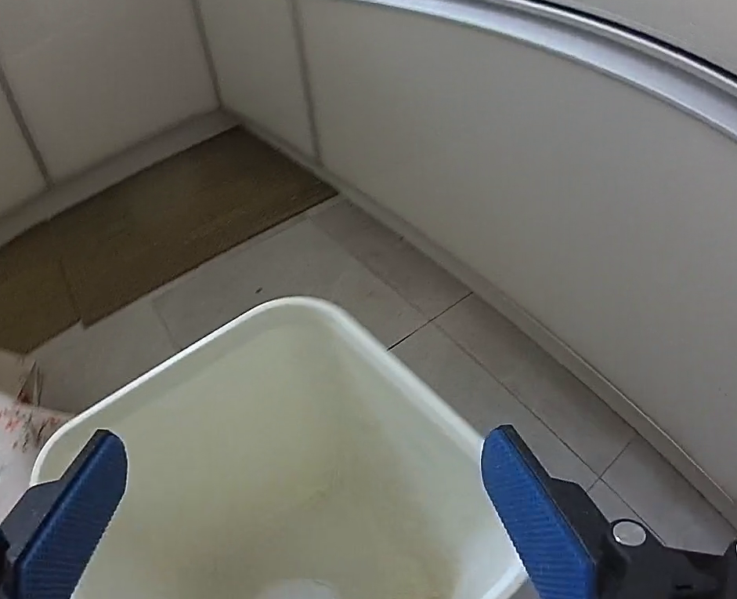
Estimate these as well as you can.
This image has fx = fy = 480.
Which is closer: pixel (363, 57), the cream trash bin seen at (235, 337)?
cream trash bin seen at (235, 337)
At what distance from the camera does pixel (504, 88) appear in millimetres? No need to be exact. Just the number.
372
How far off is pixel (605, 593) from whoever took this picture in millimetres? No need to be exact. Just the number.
62
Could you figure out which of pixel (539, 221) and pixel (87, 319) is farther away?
pixel (87, 319)
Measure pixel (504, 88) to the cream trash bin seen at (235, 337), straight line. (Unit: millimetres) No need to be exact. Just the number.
297
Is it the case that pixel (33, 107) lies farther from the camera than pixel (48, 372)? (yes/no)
Yes.
